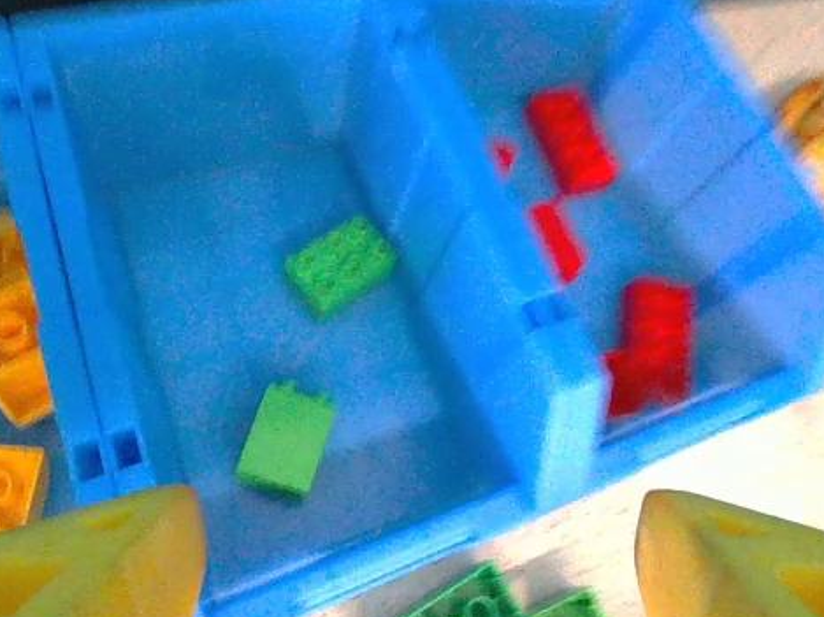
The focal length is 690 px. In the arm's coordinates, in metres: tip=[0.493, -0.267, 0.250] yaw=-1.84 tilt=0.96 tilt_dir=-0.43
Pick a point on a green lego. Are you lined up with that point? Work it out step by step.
Green lego: pixel (348, 259)
Going straight down, the gripper lands at: (311, 585)
Gap right in the image ~ 0.009 m
Gap up in the image ~ 0.150 m
Image right, in the arm's axes = (cos(yaw), sin(yaw)) = (cos(-1.84), sin(-1.84)) = (-0.266, -0.964)
Image up, in the arm's axes = (-sin(yaw), cos(yaw)) = (0.964, -0.266)
Move = gap right * image right + gap up * image up = 0.009 * (-0.266, -0.964) + 0.150 * (0.964, -0.266) = (0.142, -0.049) m
Goal = tip + move = (0.493, -0.267) + (0.142, -0.049) = (0.635, -0.316) m
Length of the move = sqrt(0.142**2 + (-0.049)**2) = 0.150 m
Lined up (within 0.02 m)? 0.150 >= 0.02, so no
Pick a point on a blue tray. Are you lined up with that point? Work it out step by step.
Blue tray: pixel (216, 127)
Going straight down, the gripper lands at: (311, 585)
Gap right in the image ~ -0.061 m
Gap up in the image ~ 0.206 m
Image right, in the arm's axes = (cos(yaw), sin(yaw)) = (cos(-1.84), sin(-1.84)) = (-0.266, -0.964)
Image up, in the arm's axes = (-sin(yaw), cos(yaw)) = (0.964, -0.266)
Move = gap right * image right + gap up * image up = -0.061 * (-0.266, -0.964) + 0.206 * (0.964, -0.266) = (0.215, 0.004) m
Goal = tip + move = (0.493, -0.267) + (0.215, 0.004) = (0.708, -0.263) m
Length of the move = sqrt(0.215**2 + 0.004**2) = 0.215 m
Lined up (within 0.02 m)? 0.215 >= 0.02, so no
